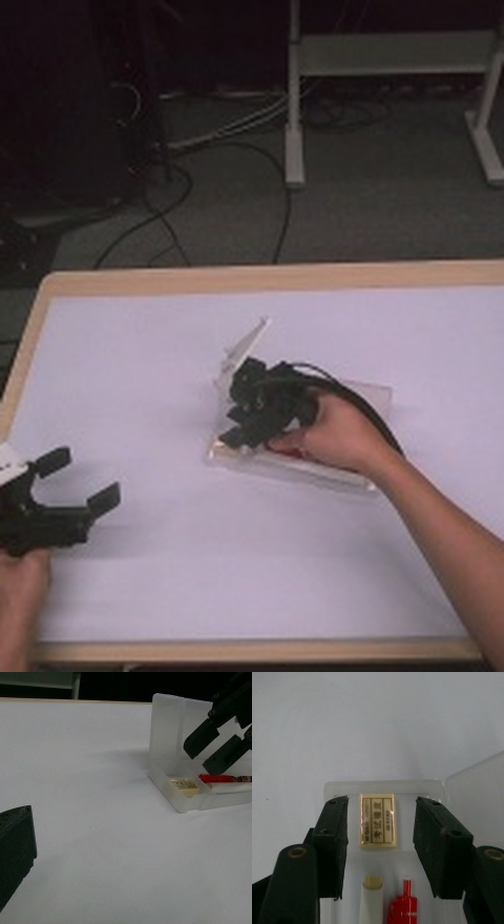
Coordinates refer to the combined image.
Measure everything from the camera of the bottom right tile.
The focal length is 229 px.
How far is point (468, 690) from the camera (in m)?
0.178
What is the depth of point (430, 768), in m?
0.160
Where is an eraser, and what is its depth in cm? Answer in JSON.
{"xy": [378, 819], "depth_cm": 13.5}
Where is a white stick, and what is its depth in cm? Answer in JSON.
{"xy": [373, 892], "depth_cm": 12.5}
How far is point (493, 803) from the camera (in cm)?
13.3
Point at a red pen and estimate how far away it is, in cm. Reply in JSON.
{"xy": [403, 903], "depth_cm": 12.4}
